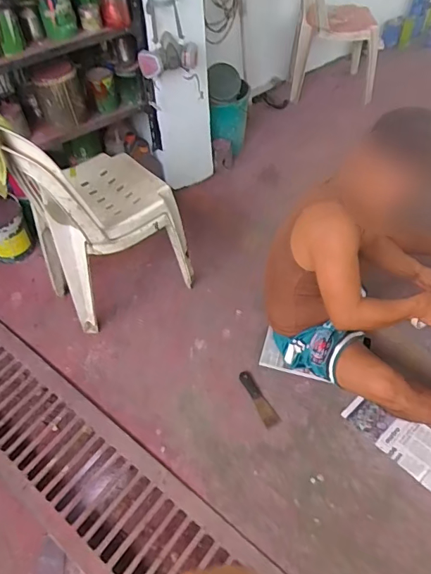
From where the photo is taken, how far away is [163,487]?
1322mm

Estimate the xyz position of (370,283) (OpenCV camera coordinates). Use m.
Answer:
(0.552, -0.014, 1.639)

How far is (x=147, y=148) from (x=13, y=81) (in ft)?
2.020

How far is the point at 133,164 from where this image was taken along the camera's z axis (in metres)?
1.557

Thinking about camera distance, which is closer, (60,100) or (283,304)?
(283,304)

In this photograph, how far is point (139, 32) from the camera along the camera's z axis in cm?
176.7

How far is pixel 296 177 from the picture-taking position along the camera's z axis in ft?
7.904

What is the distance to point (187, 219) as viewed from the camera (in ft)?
6.547

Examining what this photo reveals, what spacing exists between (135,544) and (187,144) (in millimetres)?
1599

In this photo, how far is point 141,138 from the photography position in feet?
7.158

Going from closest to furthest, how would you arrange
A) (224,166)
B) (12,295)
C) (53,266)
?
(53,266)
(12,295)
(224,166)

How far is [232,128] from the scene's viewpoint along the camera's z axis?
231.9cm

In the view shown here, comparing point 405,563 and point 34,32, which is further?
point 34,32

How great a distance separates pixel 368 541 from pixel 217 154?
69.23 inches

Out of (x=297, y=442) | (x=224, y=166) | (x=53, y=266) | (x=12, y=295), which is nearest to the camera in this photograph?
(x=297, y=442)

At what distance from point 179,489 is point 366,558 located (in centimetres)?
52.2

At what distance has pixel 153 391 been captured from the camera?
5.051 feet

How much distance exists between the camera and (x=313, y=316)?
4.603ft

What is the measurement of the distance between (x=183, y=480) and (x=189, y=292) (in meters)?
0.714

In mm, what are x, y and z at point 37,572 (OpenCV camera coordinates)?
(-480, 773, 1240)

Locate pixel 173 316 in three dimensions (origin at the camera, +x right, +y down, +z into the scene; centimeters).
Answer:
(-16.0, 11.4, 175.1)

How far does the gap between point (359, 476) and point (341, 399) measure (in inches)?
9.52

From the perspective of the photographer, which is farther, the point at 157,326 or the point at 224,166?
the point at 224,166
